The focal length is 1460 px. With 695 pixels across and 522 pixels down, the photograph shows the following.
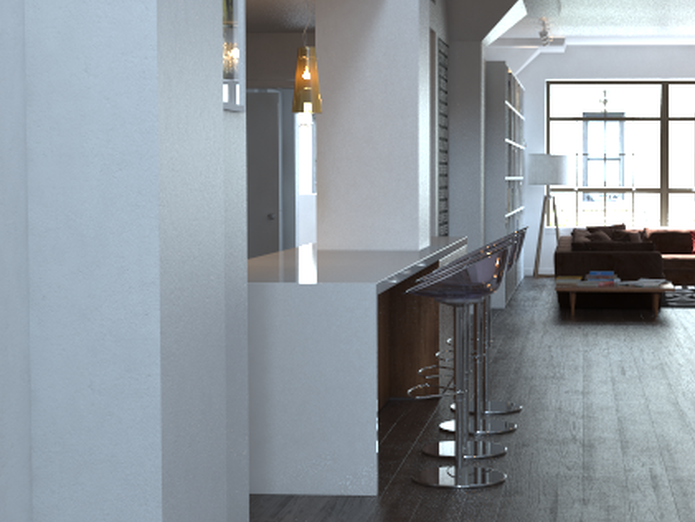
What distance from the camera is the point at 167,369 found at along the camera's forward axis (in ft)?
11.3

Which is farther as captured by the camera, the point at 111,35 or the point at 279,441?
the point at 279,441

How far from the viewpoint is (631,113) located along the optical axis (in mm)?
19085

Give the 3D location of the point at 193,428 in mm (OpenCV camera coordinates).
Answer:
(-373, 412, 3661)

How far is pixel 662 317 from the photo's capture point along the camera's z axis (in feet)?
43.2

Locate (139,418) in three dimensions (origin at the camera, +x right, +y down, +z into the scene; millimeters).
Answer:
(-467, 358, 3390)

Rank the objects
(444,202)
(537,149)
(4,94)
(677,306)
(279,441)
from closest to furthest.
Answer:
(4,94) < (279,441) < (444,202) < (677,306) < (537,149)

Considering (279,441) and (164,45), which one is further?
(279,441)

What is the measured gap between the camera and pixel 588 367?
979cm

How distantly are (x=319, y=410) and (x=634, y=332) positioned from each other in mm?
6481

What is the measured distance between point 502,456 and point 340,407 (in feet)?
3.65

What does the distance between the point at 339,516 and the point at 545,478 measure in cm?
107

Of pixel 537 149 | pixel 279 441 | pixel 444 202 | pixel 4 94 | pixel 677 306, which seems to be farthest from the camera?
pixel 537 149

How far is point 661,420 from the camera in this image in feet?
25.0

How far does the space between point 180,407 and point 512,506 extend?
2.47 m

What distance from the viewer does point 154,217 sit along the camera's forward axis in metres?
3.36

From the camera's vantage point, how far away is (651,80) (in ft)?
61.9

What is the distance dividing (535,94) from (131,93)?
15.9m

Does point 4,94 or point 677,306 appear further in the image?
point 677,306

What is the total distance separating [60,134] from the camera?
338cm

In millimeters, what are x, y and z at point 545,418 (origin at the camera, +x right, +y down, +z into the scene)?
(1055, 841, 7742)

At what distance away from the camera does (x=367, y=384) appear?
5.92 m

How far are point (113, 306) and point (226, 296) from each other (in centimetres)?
103
